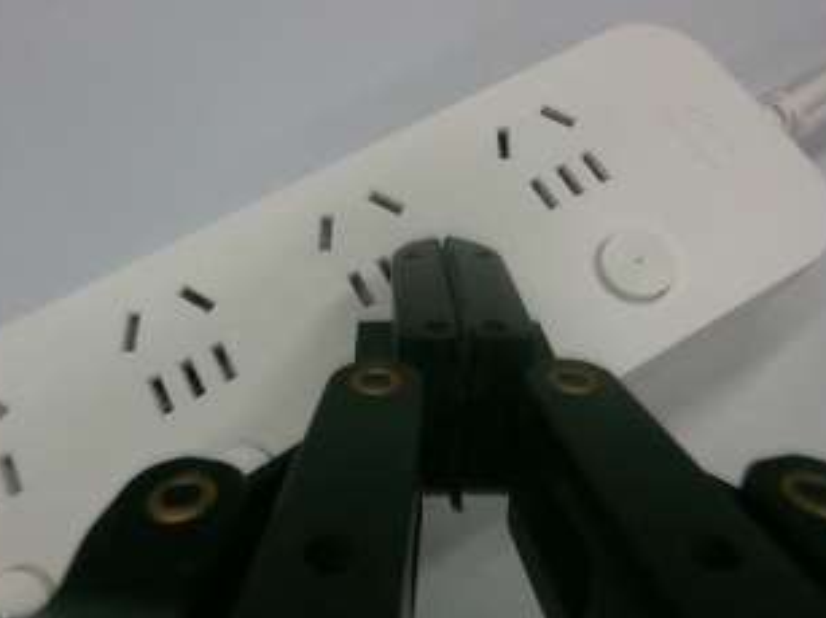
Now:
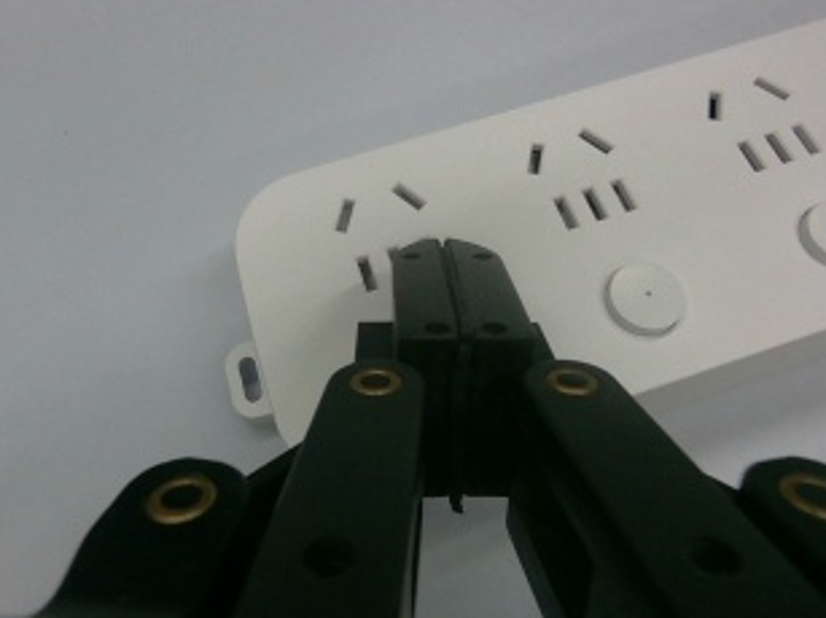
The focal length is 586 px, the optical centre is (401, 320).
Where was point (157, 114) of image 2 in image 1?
out of view
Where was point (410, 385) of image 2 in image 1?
on the gripper
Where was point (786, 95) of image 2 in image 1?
[406, 205]
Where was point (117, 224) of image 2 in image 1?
out of view
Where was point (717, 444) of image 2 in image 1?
hidden
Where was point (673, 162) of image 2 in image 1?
[283, 308]
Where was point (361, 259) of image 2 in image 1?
out of view
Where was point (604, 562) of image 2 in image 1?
on the gripper
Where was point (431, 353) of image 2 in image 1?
on the gripper
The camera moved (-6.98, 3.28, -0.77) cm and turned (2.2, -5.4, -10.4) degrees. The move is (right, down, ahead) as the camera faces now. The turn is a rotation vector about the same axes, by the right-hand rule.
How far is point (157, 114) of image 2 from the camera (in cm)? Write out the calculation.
Same point in image 1: out of view, so can't triangulate
Estimated depth ≈ 17.7 cm
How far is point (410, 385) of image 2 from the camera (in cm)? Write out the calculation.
Same point in image 1: it moves with the camera, so can't triangulate
Estimated depth ≈ 7.6 cm
